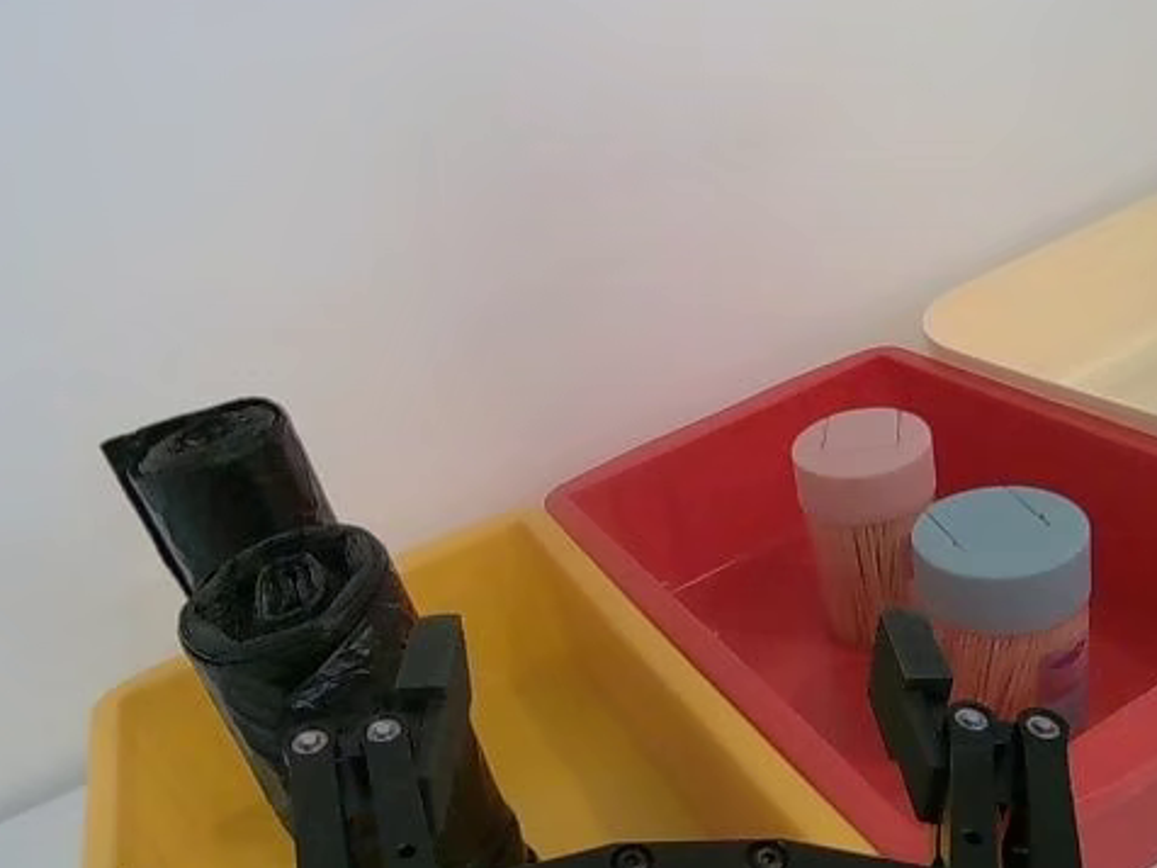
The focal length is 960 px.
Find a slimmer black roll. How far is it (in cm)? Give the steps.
Pixel: (215, 477)
Edge pixels: (142, 519), (299, 442)
Apparent size = sqrt((299 - 142)^2 + (519 - 442)^2) = 175 px
Actual size: about 4.9 cm
Distance from the camera = focal length * actual size / apparent size = 960 * 4.9 / 175 = 26.9 cm
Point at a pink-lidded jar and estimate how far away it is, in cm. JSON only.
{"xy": [864, 465], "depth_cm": 33.3}
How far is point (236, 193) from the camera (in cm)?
37.4
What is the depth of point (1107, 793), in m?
0.215
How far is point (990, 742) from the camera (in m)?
0.147
